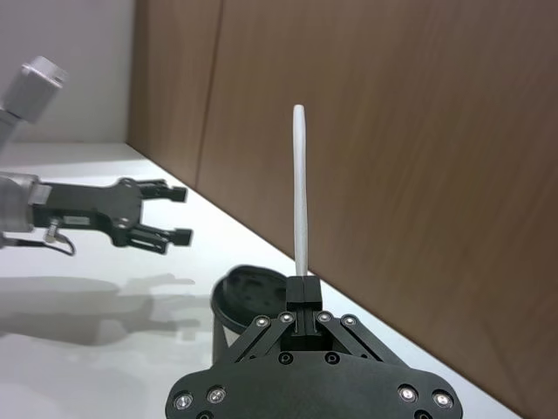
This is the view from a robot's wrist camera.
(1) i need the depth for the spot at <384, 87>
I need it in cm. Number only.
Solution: 39.4
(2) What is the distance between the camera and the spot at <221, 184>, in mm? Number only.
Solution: 659
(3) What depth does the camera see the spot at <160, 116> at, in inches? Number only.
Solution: 31.0
